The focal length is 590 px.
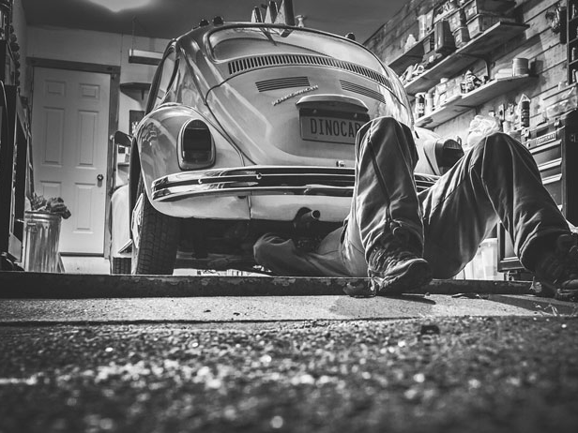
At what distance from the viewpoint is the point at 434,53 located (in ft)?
21.3

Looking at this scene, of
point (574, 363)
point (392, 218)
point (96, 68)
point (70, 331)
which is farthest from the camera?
point (96, 68)

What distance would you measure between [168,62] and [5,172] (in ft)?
3.16

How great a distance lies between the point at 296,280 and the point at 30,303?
639 mm

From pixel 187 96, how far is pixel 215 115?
0.24m

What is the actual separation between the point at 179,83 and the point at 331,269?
1200 mm

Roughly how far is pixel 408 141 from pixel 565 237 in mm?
511

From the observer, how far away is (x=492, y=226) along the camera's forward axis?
6.18 feet

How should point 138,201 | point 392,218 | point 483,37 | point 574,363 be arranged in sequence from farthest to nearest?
1. point 483,37
2. point 138,201
3. point 392,218
4. point 574,363

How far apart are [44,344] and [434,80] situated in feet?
22.6

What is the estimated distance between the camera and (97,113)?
8.87 meters

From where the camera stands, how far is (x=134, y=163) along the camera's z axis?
282cm

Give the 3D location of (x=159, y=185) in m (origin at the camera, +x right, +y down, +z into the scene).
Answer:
(-0.52, -0.12, 2.35)

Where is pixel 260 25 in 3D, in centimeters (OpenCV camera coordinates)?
(-14, -92, 286)

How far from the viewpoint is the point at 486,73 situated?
6.24 meters

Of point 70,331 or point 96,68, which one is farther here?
point 96,68

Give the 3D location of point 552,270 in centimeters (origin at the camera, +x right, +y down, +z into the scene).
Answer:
(65, 13, 143)

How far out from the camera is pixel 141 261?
8.15 ft

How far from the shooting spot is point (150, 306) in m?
1.16

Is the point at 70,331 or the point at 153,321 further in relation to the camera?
the point at 153,321

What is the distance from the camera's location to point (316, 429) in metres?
0.30

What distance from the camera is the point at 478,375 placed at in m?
0.42
